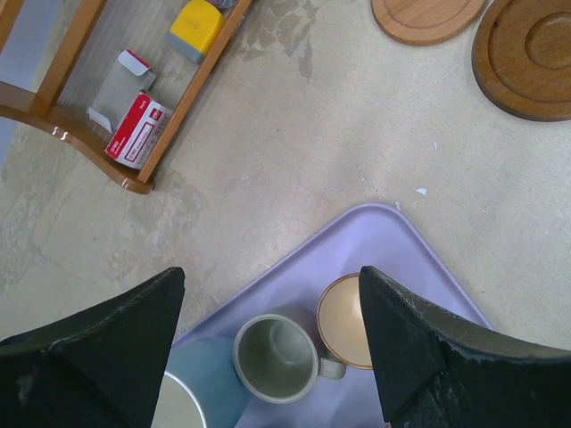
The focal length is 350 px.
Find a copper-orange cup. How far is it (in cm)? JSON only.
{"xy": [343, 323], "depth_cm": 24.0}
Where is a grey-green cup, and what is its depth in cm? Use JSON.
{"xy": [275, 358], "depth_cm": 30.0}
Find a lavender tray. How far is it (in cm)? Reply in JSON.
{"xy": [393, 241], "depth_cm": 28.0}
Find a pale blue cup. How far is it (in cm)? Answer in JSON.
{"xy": [203, 385], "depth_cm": 23.2}
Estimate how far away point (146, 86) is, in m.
0.35
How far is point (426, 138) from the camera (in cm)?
27.7
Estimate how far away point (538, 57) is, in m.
0.25
